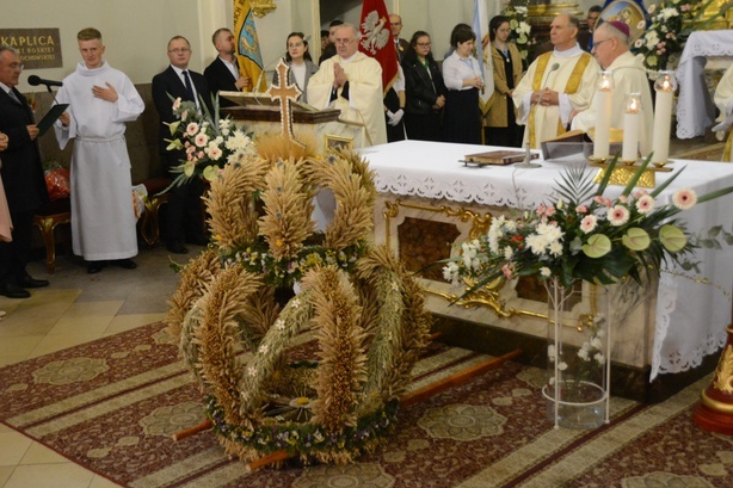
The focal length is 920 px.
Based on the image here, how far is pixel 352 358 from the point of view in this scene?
3545mm

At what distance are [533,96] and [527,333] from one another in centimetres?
199

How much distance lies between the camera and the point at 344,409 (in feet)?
11.8

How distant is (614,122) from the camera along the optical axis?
5.37 meters

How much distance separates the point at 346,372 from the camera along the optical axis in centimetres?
355

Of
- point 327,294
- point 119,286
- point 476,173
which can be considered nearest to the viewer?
point 327,294

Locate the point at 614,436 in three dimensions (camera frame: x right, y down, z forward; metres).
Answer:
(1.03, 0.80, 3.90)

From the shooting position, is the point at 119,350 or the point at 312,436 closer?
the point at 312,436

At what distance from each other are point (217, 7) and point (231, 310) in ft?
18.0

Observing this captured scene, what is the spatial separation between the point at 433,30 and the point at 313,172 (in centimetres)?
763

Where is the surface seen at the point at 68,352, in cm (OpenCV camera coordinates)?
(-170, 62, 523)

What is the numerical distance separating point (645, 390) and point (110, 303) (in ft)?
11.8

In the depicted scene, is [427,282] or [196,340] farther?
[427,282]

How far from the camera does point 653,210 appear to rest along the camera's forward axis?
381 centimetres

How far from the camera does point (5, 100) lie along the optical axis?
634 centimetres

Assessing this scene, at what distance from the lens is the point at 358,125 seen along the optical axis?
5.77 meters

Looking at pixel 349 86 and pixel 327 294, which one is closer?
pixel 327 294

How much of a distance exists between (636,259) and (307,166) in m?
1.38

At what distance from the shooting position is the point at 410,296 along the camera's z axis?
3.91 m

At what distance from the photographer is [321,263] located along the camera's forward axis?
12.1ft

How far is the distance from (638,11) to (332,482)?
937cm

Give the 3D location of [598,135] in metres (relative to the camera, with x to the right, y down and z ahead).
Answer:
(1.02, -0.48, 4.11)

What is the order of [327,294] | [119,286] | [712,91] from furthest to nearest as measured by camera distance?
[712,91]
[119,286]
[327,294]
